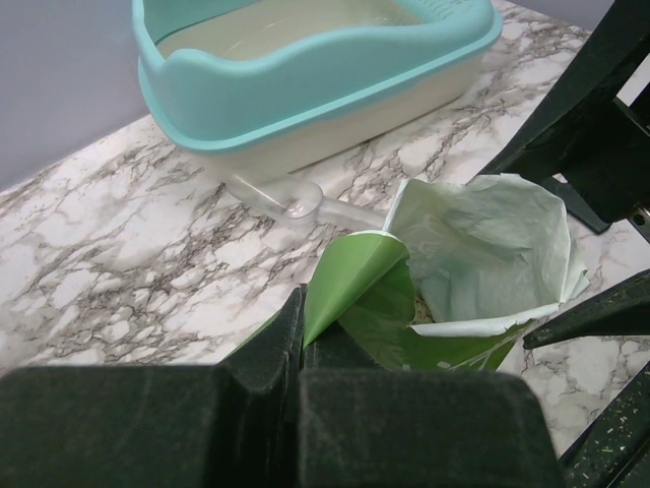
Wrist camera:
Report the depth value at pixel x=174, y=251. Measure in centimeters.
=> 48.6cm from the camera.
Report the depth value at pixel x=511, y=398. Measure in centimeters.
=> 3.3cm from the camera.
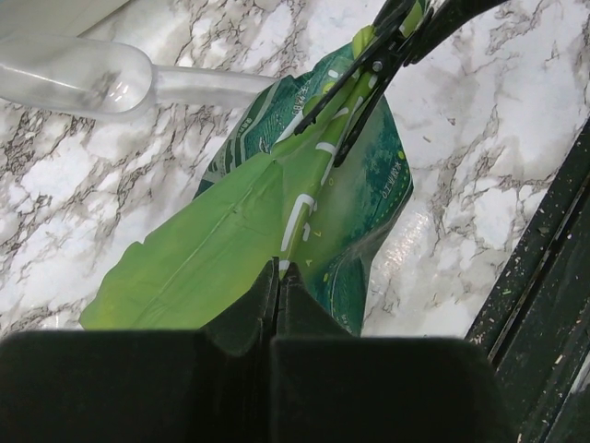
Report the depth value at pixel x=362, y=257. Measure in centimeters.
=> 21.6cm from the camera.
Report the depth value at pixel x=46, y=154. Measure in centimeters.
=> 29.8cm from the camera.
